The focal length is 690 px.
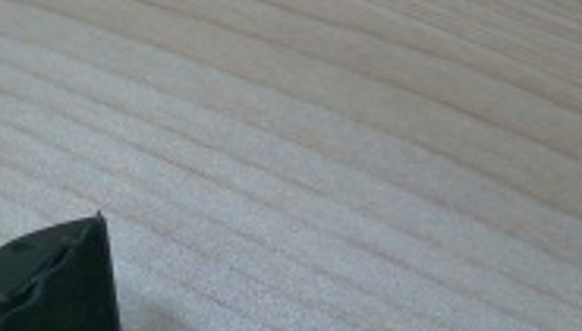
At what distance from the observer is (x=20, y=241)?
0.265ft

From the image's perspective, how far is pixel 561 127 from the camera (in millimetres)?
108

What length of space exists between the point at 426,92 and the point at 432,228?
25mm

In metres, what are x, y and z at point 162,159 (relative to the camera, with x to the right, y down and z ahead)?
(-0.020, -0.001, 0.115)

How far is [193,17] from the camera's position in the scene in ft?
0.42

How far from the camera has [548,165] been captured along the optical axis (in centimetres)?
10.5

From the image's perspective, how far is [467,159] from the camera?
0.11 metres

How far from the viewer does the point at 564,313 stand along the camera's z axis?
0.09 metres

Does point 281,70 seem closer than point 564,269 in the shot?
No

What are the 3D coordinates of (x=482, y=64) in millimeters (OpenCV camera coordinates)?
(33, -17, 116)

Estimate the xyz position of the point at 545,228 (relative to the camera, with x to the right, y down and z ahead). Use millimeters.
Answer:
(39, 10, 100)

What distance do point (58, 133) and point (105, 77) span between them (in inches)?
0.50

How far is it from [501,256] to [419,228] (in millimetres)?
13

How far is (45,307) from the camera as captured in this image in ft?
0.24

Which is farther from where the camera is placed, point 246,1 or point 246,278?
point 246,1

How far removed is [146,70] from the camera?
125 mm

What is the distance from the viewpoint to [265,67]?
4.79 inches

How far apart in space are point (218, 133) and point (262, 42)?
20 mm
